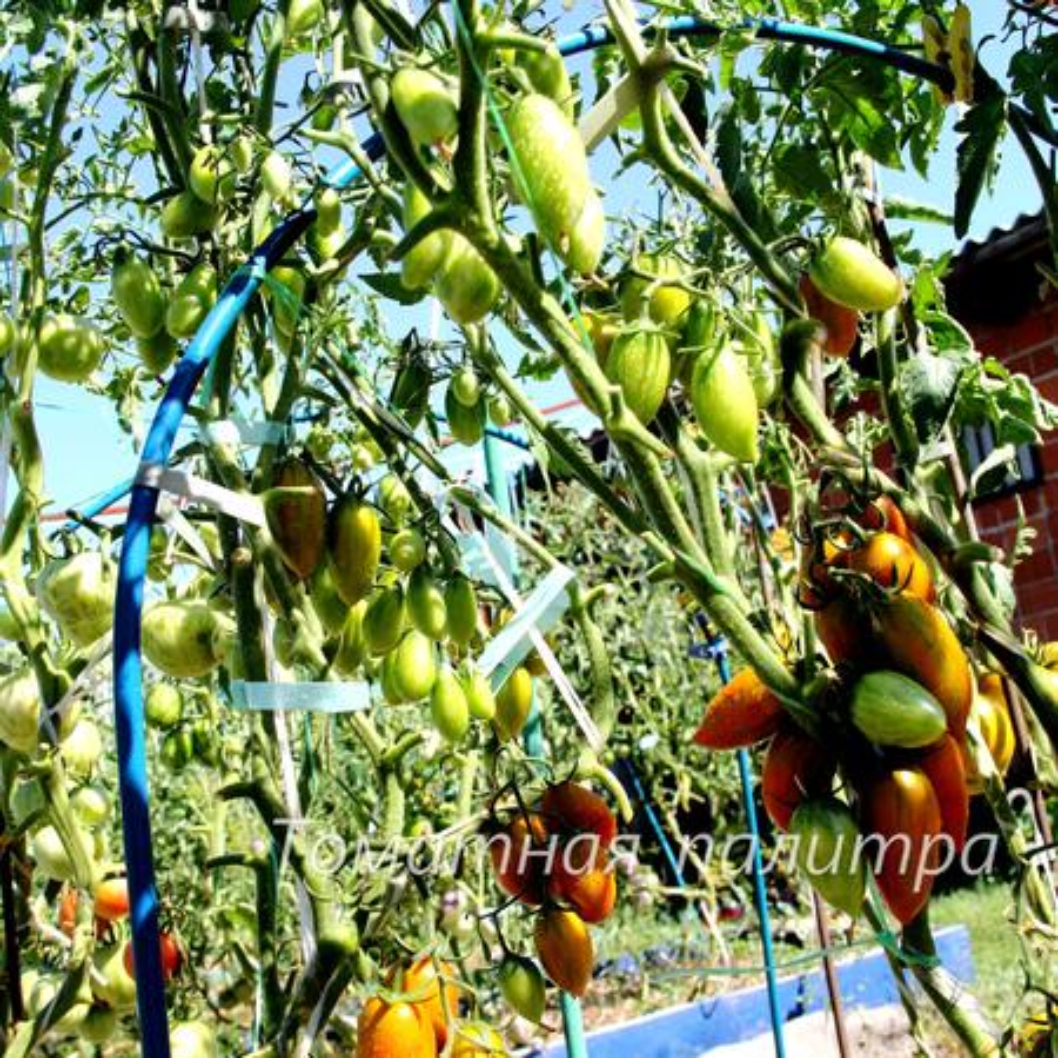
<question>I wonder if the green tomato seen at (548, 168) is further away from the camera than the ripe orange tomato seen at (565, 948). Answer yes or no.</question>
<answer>No.</answer>
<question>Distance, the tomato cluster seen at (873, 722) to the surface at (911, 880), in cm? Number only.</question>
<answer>8.6</answer>
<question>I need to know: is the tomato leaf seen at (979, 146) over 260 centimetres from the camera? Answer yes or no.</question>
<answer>No.</answer>
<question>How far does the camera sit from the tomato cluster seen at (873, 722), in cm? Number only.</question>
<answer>90.4</answer>
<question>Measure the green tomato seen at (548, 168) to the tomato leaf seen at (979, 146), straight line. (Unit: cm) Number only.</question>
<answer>32.1</answer>
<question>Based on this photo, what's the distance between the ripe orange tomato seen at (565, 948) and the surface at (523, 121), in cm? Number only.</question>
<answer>50.6</answer>
